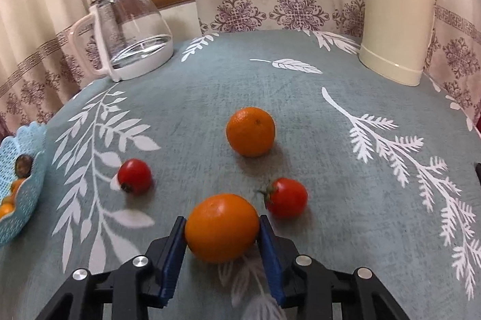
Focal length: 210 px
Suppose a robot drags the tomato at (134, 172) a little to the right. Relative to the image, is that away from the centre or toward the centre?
toward the centre
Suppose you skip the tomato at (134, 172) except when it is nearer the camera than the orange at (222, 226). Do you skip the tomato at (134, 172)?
yes
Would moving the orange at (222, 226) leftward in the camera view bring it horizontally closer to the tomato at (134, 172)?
yes
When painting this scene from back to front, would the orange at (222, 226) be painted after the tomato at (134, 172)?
yes
